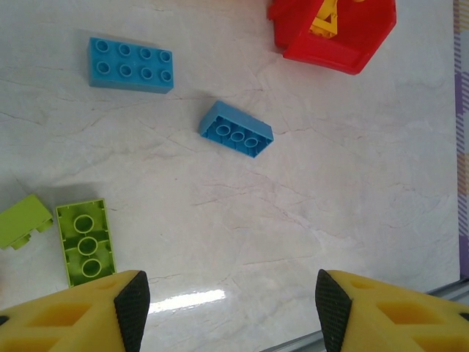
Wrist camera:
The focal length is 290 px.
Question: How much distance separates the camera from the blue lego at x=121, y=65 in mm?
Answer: It's 220 millimetres away.

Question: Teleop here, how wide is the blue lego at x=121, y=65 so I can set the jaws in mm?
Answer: It measures about 34 millimetres.

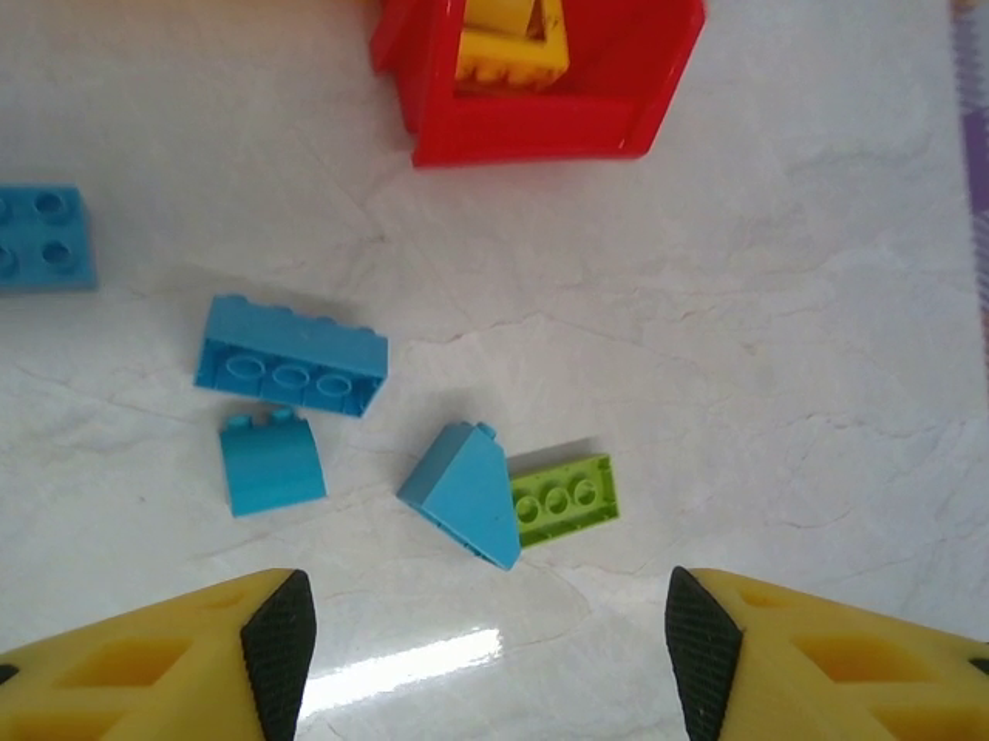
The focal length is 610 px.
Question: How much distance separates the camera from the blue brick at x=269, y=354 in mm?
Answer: It's 206 millimetres away.

